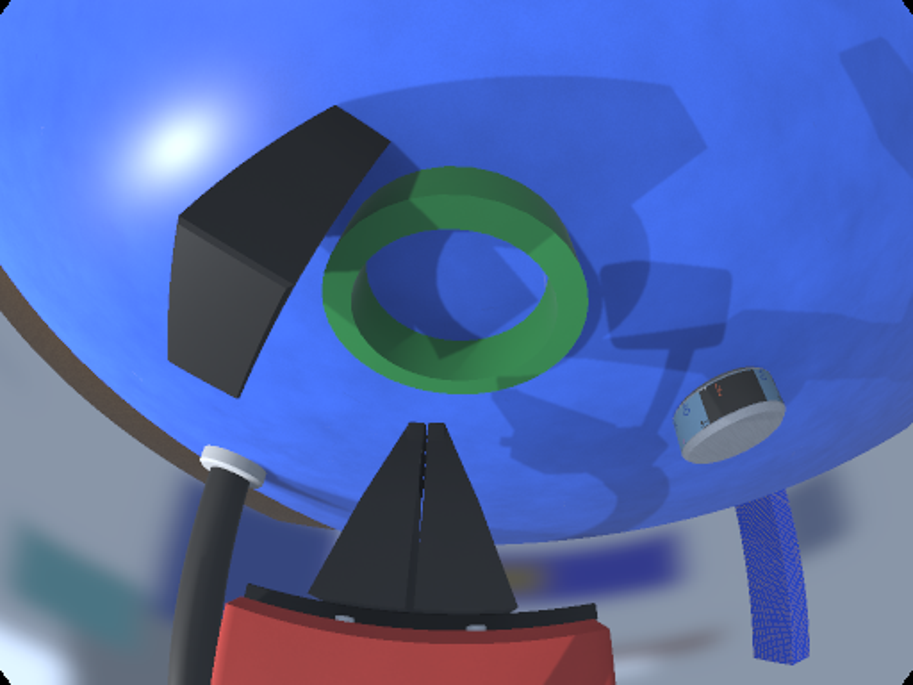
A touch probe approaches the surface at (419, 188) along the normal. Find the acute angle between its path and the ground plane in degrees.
About 0°.

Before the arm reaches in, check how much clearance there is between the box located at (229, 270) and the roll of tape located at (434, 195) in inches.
About 0.2 inches.

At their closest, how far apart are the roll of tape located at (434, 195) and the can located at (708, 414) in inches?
About 4.9 inches.

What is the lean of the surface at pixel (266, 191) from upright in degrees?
About 0°.

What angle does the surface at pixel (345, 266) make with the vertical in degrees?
About 90°.

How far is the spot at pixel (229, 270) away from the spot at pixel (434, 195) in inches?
About 2.4 inches.

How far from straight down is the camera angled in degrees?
About 49°.

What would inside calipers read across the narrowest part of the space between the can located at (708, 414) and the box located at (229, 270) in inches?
About 8.7 inches.

